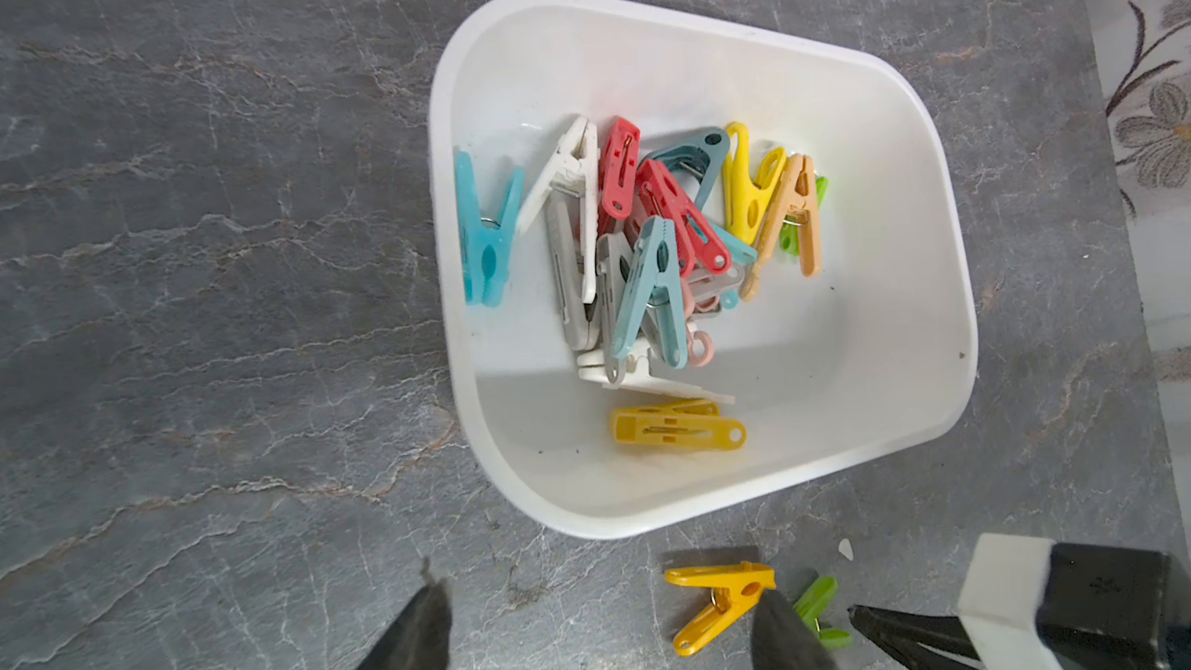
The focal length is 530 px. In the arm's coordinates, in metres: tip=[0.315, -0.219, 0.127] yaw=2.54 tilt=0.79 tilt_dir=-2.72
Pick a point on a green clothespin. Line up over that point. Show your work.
Green clothespin: at (821, 181)
Going straight down, the gripper lands at: (450, 511)
Offset right in the picture ≈ 0.193 m
Offset up in the picture ≈ 0.153 m
Picture right, in the arm's axes = (cos(yaw), sin(yaw)) = (cos(2.54), sin(2.54)) = (-0.824, 0.566)
Picture up, in the arm's axes = (-sin(yaw), cos(yaw)) = (-0.566, -0.824)
Move = offset right × picture right + offset up × picture up = 0.193 × (-0.824, 0.566) + 0.153 × (-0.566, -0.824) = (-0.246, -0.017) m
New position = tip + move = (0.315, -0.219) + (-0.246, -0.017) = (0.069, -0.236) m
Length of the move = √((-0.246)² + (-0.017)²) = 0.247 m
Lined up before moving (within 0.02 m)? 0.247 ≥ 0.02, so no
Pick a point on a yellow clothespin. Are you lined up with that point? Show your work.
Yellow clothespin: at (737, 583)
Going straight down, the gripper lands at: (450, 511)
Offset right in the picture ≈ 0.123 m
Offset up in the picture ≈ -0.036 m
Picture right, in the arm's axes = (cos(yaw), sin(yaw)) = (cos(2.54), sin(2.54)) = (-0.824, 0.566)
Picture up, in the arm's axes = (-sin(yaw), cos(yaw)) = (-0.566, -0.824)
Move = offset right × picture right + offset up × picture up = 0.123 × (-0.824, 0.566) + (-0.036) × (-0.566, -0.824) = (-0.081, 0.099) m
New position = tip + move = (0.315, -0.219) + (-0.081, 0.099) = (0.234, -0.120) m
Length of the move = √((-0.081)² + 0.099²) = 0.128 m
Lined up (within 0.02 m)? 0.128 ≥ 0.02, so no
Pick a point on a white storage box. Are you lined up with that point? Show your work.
White storage box: at (842, 364)
Going straight down, the gripper lands at: (450, 511)
Offset right in the picture ≈ 0.204 m
Offset up in the picture ≈ 0.059 m
Picture right, in the arm's axes = (cos(yaw), sin(yaw)) = (cos(2.54), sin(2.54)) = (-0.824, 0.566)
Picture up, in the arm's axes = (-sin(yaw), cos(yaw)) = (-0.566, -0.824)
Move = offset right × picture right + offset up × picture up = 0.204 × (-0.824, 0.566) + 0.059 × (-0.566, -0.824) = (-0.201, 0.067) m
New position = tip + move = (0.315, -0.219) + (-0.201, 0.067) = (0.114, -0.152) m
Length of the move = √((-0.201)² + 0.067²) = 0.212 m
Lined up (within 0.02 m)? 0.212 ≥ 0.02, so no
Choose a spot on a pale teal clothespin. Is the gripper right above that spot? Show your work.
Pale teal clothespin: at (486, 236)
Going straight down, the gripper lands at: (450, 511)
Offset right in the picture ≈ 0.005 m
Offset up in the picture ≈ 0.095 m
Picture right, in the arm's axes = (cos(yaw), sin(yaw)) = (cos(2.54), sin(2.54)) = (-0.824, 0.566)
Picture up, in the arm's axes = (-sin(yaw), cos(yaw)) = (-0.566, -0.824)
Move = offset right × picture right + offset up × picture up = 0.005 × (-0.824, 0.566) + 0.095 × (-0.566, -0.824) = (-0.058, -0.075) m
New position = tip + move = (0.315, -0.219) + (-0.058, -0.075) = (0.257, -0.294) m
Length of the move = √((-0.058)² + (-0.075)²) = 0.095 m
Lined up (within 0.02 m)? 0.095 ≥ 0.02, so no
